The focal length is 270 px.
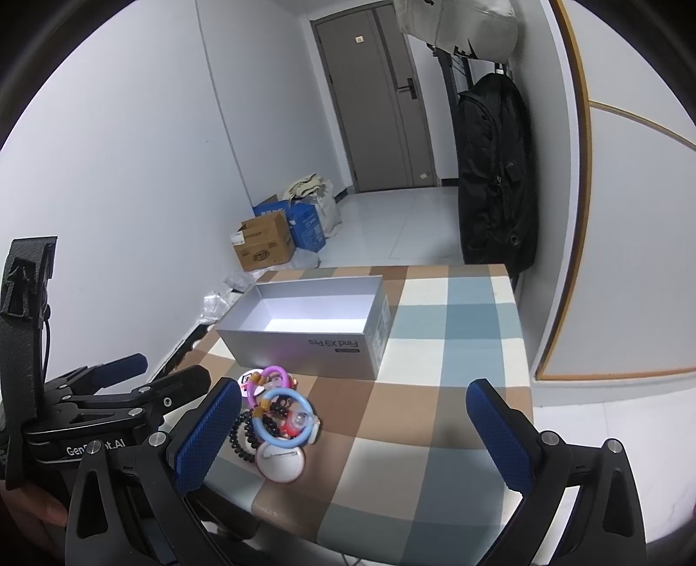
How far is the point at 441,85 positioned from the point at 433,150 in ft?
2.137

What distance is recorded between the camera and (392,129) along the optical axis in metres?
2.112

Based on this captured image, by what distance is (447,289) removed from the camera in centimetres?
35.2

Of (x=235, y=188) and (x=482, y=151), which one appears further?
(x=235, y=188)

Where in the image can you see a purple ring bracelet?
(276, 374)

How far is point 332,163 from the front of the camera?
2314mm

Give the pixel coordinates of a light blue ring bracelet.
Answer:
[283, 418]

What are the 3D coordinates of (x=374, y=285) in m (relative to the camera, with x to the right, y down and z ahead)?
(0.022, -0.019, 0.307)

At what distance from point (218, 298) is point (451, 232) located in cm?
129.4

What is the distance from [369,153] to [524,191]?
2307 millimetres

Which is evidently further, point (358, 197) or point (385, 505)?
point (358, 197)

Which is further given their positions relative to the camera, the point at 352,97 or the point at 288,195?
the point at 352,97

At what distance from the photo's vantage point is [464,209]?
510 millimetres

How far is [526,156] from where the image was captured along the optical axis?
1.207 feet

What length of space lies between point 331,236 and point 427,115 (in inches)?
58.23

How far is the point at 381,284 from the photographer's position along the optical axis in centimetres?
29.4

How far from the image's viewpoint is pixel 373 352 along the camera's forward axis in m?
0.248

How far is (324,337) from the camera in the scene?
23.9 centimetres

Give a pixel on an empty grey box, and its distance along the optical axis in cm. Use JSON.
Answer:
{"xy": [304, 343], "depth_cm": 25.1}

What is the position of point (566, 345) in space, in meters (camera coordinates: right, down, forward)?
(0.428, 0.087, 0.416)

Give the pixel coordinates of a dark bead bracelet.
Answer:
(242,435)
